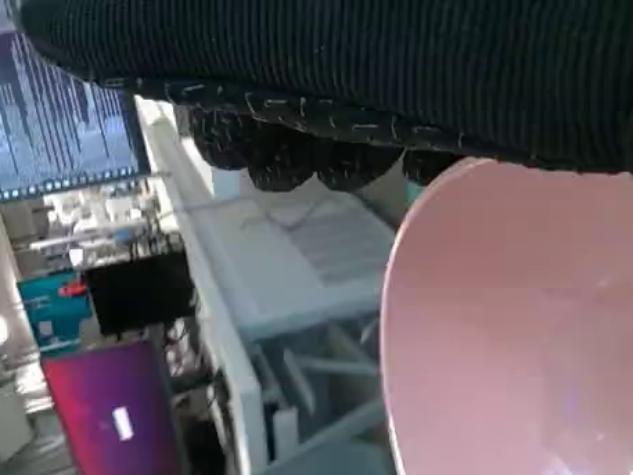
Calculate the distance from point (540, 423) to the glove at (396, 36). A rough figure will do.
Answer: 177 millimeters.
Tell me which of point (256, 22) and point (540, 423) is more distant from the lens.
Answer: Point (540, 423).
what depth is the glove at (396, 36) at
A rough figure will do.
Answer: 58 millimeters.
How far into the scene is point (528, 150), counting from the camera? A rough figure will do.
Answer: 57 millimeters.
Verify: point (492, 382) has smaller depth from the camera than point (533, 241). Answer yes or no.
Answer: No.
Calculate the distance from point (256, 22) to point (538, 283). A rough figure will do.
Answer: 142 millimeters.
